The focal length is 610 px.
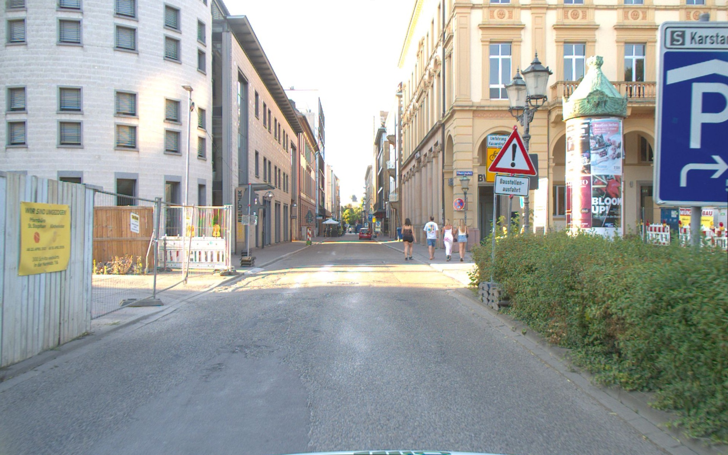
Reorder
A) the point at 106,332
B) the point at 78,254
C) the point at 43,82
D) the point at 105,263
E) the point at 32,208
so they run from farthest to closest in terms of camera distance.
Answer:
1. the point at 43,82
2. the point at 105,263
3. the point at 106,332
4. the point at 78,254
5. the point at 32,208

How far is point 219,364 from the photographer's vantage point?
691cm

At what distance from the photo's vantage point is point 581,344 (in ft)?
23.0

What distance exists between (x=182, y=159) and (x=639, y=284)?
22.9 m

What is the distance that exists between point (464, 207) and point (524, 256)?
22.6m

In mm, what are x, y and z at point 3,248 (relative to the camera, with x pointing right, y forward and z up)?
(-3828, 6393, -249)

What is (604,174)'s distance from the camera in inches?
571

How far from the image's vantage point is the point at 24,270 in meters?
6.85

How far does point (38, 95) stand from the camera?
2262 cm

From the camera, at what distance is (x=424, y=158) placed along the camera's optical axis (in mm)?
44940

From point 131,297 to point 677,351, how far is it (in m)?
10.3

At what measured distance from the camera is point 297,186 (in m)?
68.9

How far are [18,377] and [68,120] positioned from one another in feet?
60.7

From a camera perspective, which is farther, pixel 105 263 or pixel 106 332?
pixel 105 263

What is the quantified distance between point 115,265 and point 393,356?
13.7 metres

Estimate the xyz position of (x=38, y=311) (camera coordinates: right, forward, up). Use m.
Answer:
(-3.89, 7.17, -0.98)

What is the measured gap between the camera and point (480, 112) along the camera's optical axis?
104 ft

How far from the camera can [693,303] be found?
13.7 ft

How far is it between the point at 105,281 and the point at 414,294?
8.08 meters

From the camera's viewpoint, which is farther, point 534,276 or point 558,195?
point 558,195

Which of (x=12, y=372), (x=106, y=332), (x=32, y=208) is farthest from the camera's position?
(x=106, y=332)

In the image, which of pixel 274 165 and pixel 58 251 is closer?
pixel 58 251

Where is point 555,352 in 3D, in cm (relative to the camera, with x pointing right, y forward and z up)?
(221, 729, -146)
